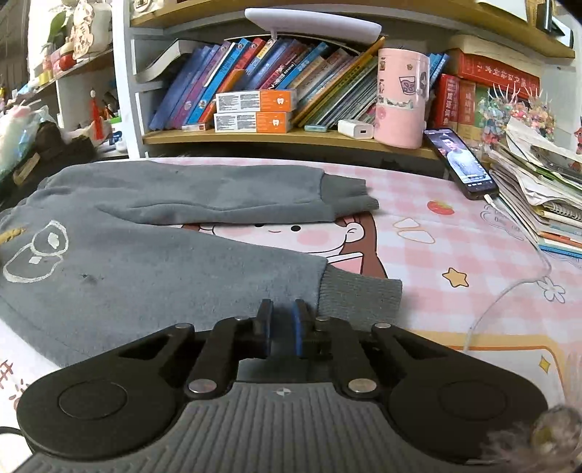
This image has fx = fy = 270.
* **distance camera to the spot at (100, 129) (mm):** 539
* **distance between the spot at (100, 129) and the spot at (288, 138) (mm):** 496
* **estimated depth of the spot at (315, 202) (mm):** 261
